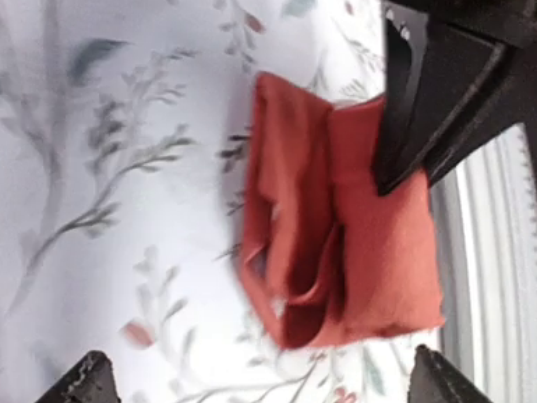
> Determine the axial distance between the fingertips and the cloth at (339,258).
I'd say 75 millimeters.
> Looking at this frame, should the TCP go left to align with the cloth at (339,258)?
No.
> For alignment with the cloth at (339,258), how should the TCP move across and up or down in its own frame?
It's 28 millimeters right and 29 millimeters down.
